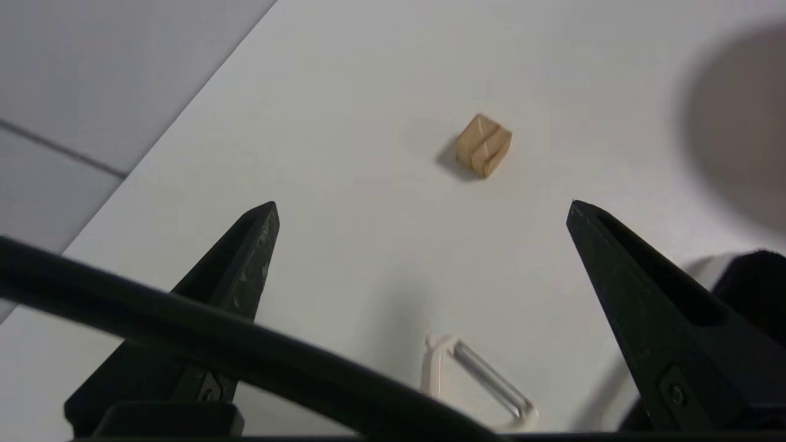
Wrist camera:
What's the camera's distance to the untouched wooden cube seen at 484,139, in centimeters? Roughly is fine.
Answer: 24 centimeters.
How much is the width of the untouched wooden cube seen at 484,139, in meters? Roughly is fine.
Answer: 0.03 meters.
